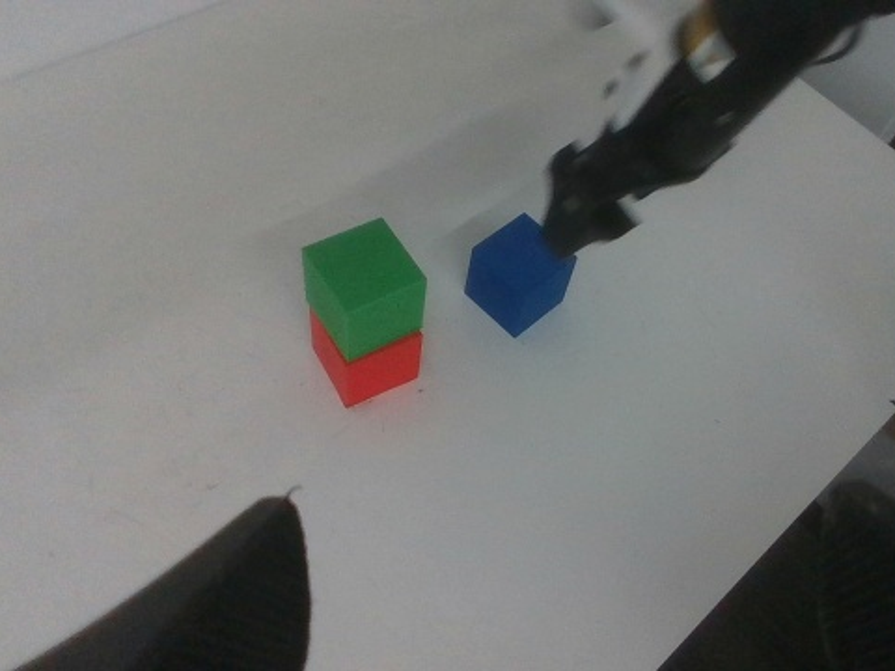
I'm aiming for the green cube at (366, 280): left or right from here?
Left.
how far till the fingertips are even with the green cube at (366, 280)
Around 0.33 metres.
